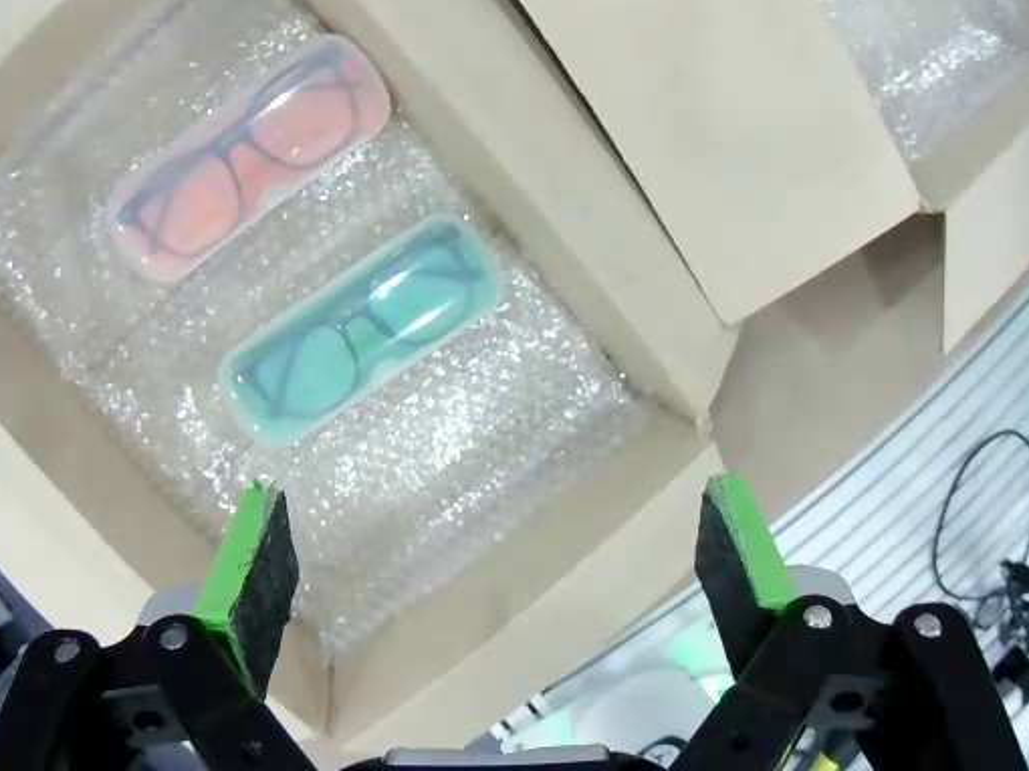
What's the mint green case at x=416, y=291's width (meters)? Round it. Answer: 0.06 metres
The mint green case at x=416, y=291 — how long is it (meters)? Round it. Answer: 0.16 metres
Pick the farther one: the mint green case at x=416, y=291 or the cardboard box at x=731, y=164. Answer: the mint green case
Report the point-to-point distance between the mint green case at x=416, y=291 and the cardboard box at x=731, y=164. (Unit: meters) Round it. Answer: 0.17 metres
